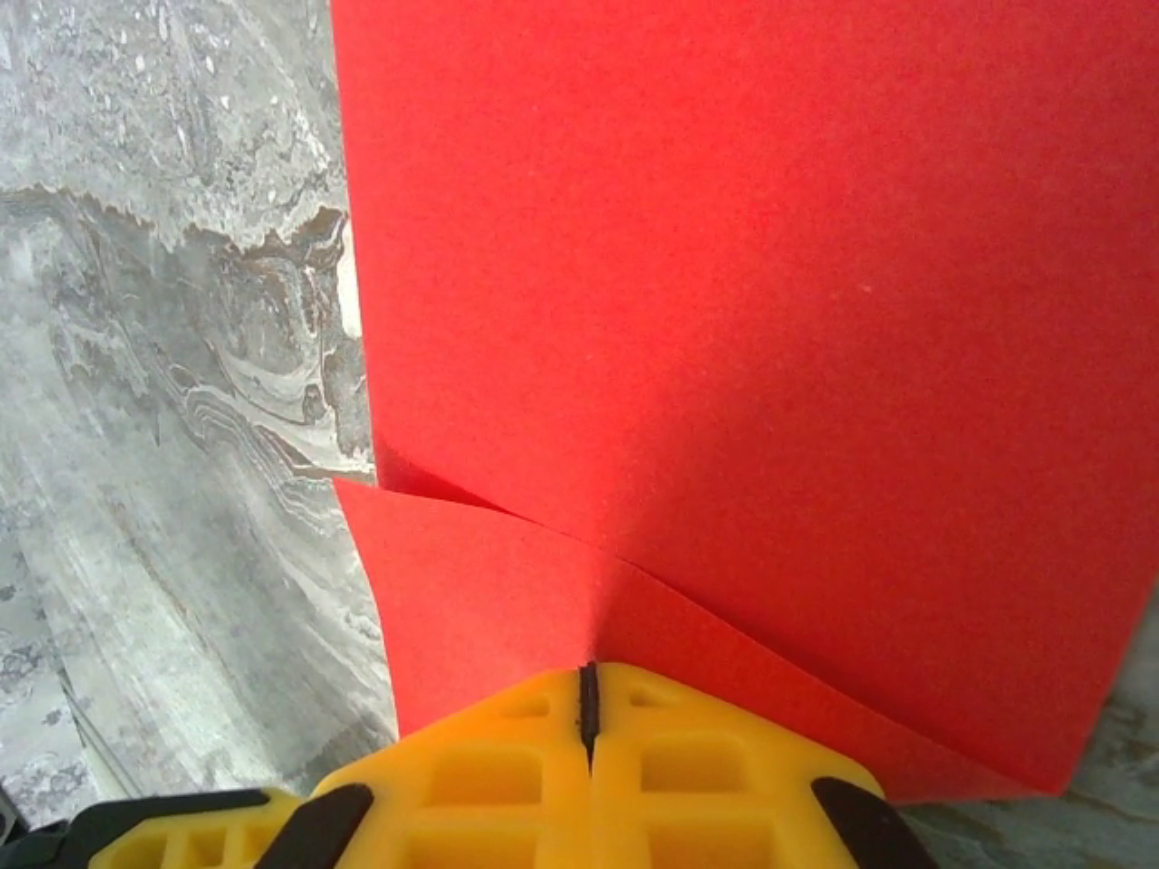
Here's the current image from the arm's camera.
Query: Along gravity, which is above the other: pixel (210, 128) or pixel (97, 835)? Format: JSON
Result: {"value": "pixel (97, 835)"}
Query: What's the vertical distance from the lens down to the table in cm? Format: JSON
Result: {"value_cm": 5.9}
